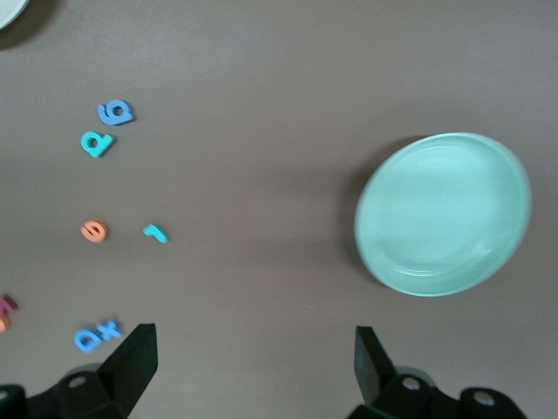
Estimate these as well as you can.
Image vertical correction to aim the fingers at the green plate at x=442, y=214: up
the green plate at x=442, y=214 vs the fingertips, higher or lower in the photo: higher
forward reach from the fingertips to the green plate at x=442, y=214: 24.2 cm
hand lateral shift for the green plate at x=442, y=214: 20.6 cm to the right
